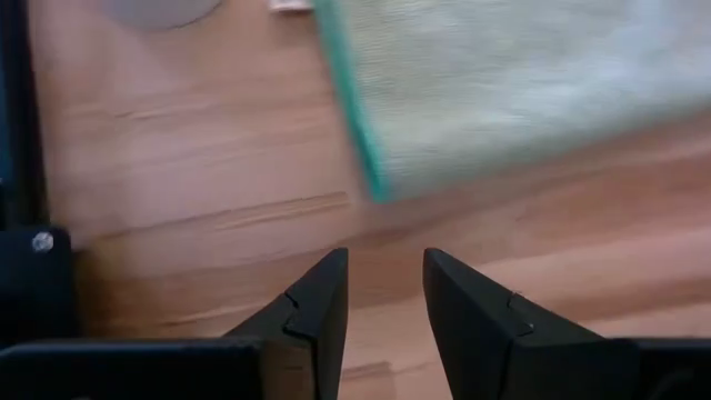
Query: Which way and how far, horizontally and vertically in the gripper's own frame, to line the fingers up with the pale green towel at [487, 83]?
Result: Right 68 millimetres, then up 49 millimetres.
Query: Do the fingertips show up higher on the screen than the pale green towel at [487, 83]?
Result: No.
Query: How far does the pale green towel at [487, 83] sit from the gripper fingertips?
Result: About 158 millimetres.
